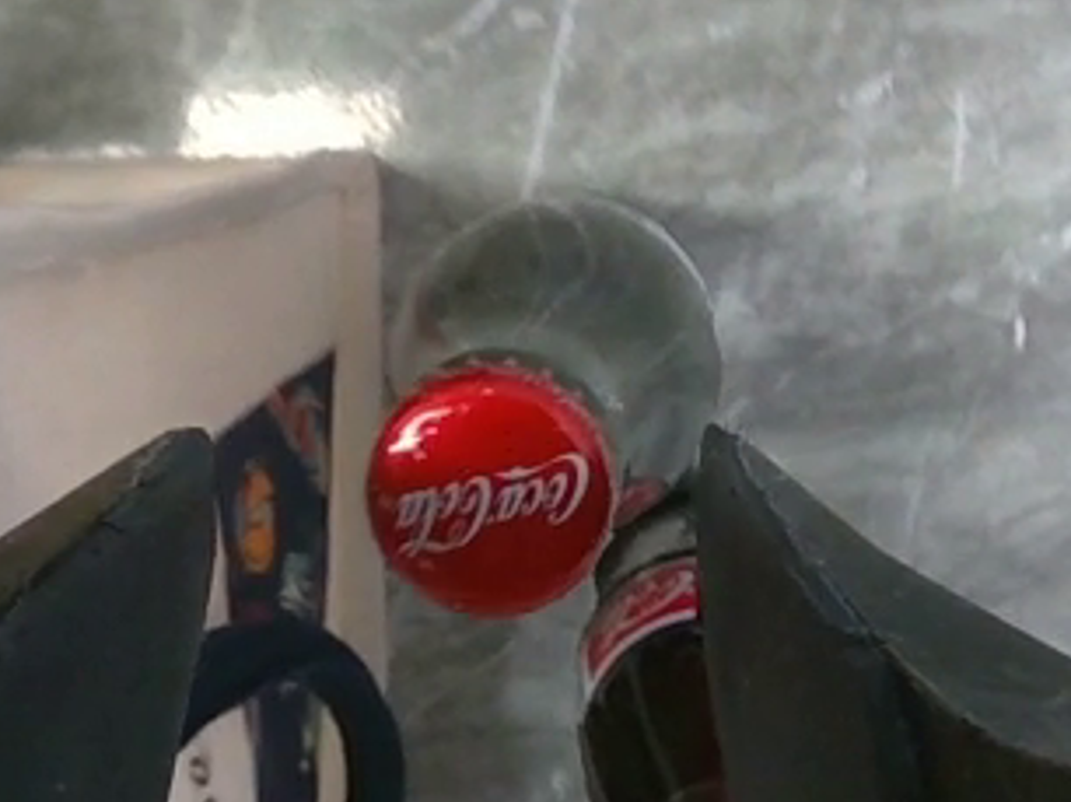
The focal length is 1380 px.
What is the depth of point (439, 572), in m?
0.146
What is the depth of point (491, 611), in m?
0.148
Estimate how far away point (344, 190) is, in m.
0.415
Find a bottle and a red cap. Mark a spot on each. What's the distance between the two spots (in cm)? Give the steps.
Bottle: at (526, 365), depth ≈ 15.5 cm
Red cap: at (488, 478), depth ≈ 14.4 cm
Offset across the image ≈ 1.2 cm
Depth offset = 15.5 - 14.4 = 1.1 cm
Distance = √(offset across the image² + depth offset²) = √(1.2² + 1.1²) = 1.6 cm
